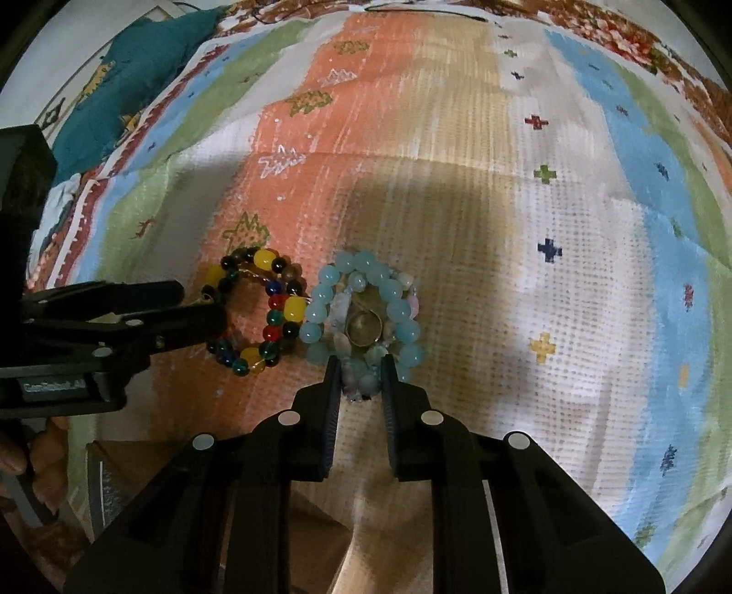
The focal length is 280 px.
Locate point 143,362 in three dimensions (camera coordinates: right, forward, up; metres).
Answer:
(-0.085, 0.082, -0.024)

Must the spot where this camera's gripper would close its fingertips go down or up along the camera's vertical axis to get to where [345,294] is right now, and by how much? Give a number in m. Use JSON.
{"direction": "up", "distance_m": 0.039}

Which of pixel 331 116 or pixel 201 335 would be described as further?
pixel 331 116

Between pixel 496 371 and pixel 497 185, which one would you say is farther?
pixel 497 185

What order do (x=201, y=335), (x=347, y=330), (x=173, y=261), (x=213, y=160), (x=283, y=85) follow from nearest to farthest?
(x=201, y=335), (x=347, y=330), (x=173, y=261), (x=213, y=160), (x=283, y=85)

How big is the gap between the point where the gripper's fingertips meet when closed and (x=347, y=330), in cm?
2.6

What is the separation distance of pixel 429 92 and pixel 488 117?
2.24 inches

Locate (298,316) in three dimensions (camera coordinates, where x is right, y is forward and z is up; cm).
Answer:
(-3.5, 14.8, -0.9)

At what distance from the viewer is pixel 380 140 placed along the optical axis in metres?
0.180

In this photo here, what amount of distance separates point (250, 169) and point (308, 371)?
164 millimetres

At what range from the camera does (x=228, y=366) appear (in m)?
0.140

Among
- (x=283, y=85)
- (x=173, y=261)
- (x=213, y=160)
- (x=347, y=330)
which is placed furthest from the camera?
(x=283, y=85)

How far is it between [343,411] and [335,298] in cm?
5.8

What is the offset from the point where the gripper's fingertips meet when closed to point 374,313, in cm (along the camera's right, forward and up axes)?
(0.4, 1.3, 3.0)

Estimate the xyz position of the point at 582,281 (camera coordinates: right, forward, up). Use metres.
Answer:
(0.123, 0.125, 0.010)

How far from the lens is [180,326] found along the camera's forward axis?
0.099 m

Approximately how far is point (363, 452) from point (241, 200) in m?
0.186

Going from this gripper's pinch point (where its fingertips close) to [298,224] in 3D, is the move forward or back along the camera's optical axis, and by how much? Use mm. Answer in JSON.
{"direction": "forward", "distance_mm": 40}

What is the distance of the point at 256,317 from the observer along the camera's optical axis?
156mm

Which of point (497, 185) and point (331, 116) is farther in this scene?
point (331, 116)

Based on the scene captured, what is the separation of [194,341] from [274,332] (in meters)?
0.043

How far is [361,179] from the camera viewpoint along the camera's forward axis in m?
0.171

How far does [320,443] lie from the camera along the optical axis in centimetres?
7.1

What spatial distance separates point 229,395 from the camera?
0.469 ft

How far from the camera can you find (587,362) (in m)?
0.114

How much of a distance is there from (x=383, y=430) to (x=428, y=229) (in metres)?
0.110

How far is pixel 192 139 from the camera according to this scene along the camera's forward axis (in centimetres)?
22.4
